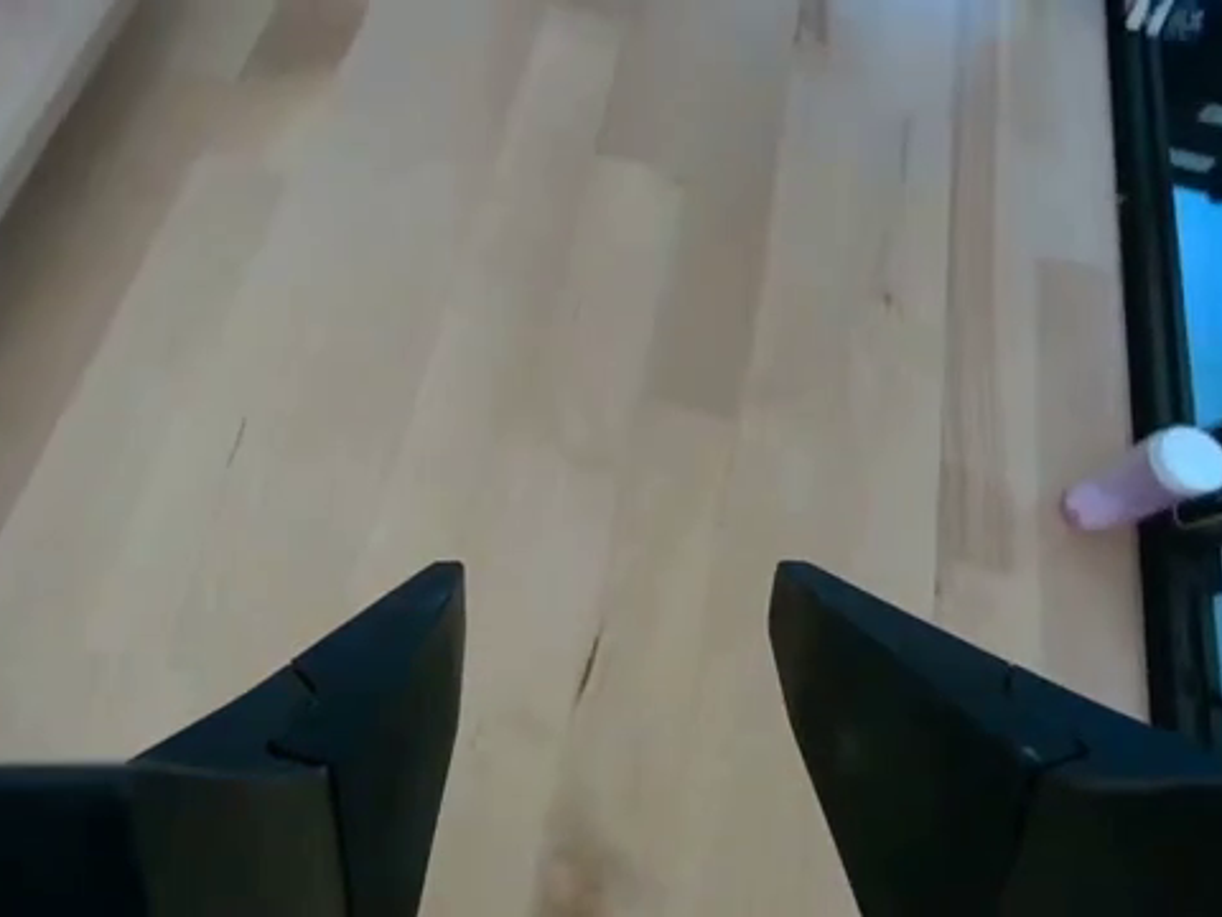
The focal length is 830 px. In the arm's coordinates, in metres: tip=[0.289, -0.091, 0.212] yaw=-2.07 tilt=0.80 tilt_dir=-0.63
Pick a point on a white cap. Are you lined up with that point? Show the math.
White cap: pixel (1185, 449)
Where the gripper would land if it went straight down: (490, 771)
Error right in the picture ≈ 0.261 m
Error up in the picture ≈ 0.112 m
Picture right, in the arm's axes = (cos(yaw), sin(yaw)) = (cos(-2.07), sin(-2.07)) = (-0.479, -0.878)
Picture up, in the arm's axes = (-sin(yaw), cos(yaw)) = (0.878, -0.479)
Move = error right × picture right + error up × picture up = 0.261 × (-0.479, -0.878) + 0.112 × (0.878, -0.479) = (-0.027, -0.283) m
Goal = tip + move = (0.289, -0.091) + (-0.027, -0.283) = (0.262, -0.374) m
Distance to move = √((-0.027)² + (-0.283)²) = 0.284 m
Lined up (within 0.02 m)? 0.284 ≥ 0.02, so no
